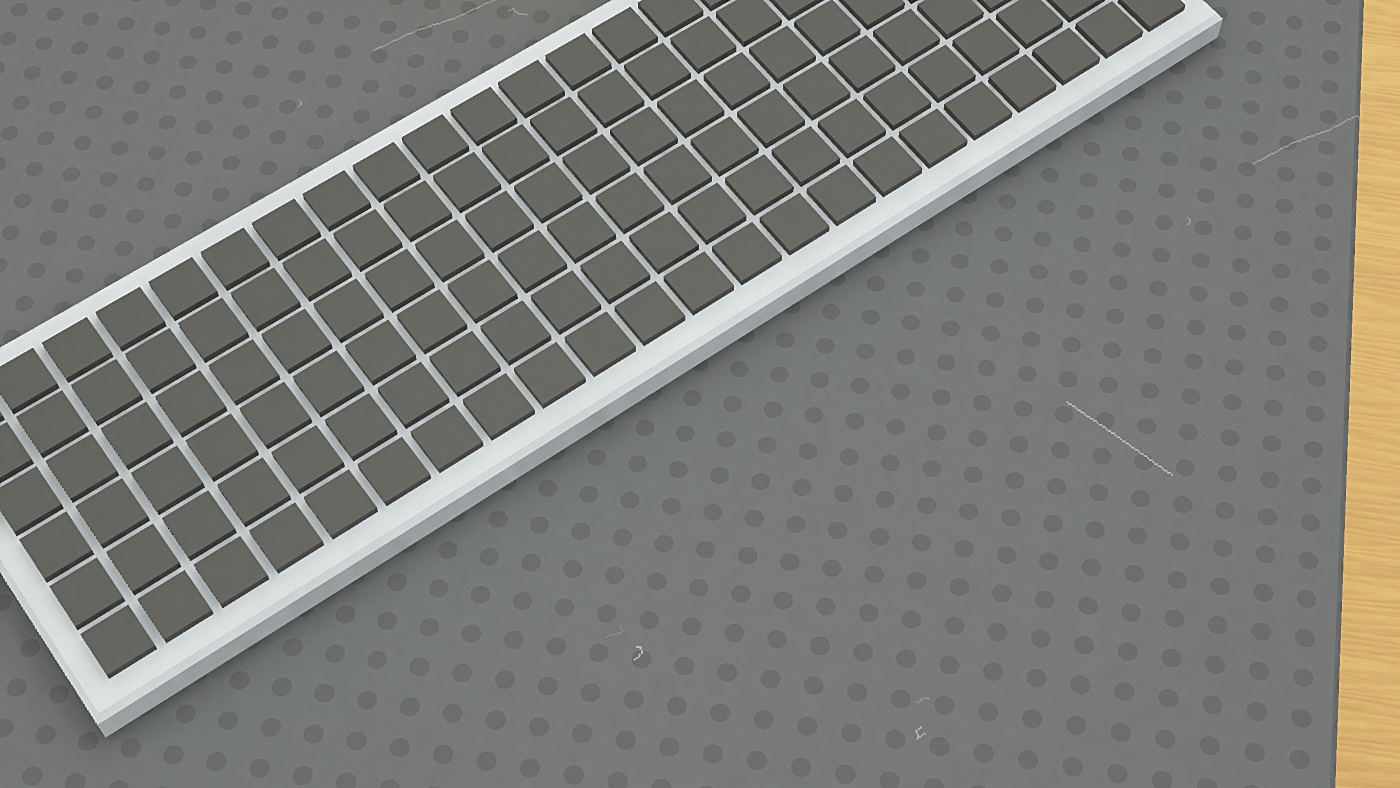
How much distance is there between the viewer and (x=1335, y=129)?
79.4 centimetres

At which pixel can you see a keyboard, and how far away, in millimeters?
(495, 296), 744 millimeters

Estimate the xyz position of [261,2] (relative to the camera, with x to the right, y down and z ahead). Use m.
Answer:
(-0.153, -0.137, 0.825)

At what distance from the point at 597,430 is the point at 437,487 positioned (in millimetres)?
56

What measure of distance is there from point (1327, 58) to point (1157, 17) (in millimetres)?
63

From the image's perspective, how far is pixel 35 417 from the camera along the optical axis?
72.4 cm

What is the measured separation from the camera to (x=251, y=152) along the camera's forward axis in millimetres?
793

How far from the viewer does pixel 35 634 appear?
2.317 ft

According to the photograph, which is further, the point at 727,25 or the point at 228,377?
the point at 727,25

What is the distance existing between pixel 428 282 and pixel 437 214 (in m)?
0.026

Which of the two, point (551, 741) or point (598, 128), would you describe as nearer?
point (551, 741)

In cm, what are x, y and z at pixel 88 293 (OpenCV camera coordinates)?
(-19.9, -3.3, 76.6)

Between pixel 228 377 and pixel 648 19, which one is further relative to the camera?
pixel 648 19

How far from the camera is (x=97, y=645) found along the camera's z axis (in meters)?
0.686

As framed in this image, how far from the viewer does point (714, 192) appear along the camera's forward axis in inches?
30.03

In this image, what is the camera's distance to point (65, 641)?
2.263ft

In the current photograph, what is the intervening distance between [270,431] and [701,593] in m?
0.141

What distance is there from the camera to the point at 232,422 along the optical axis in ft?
2.369
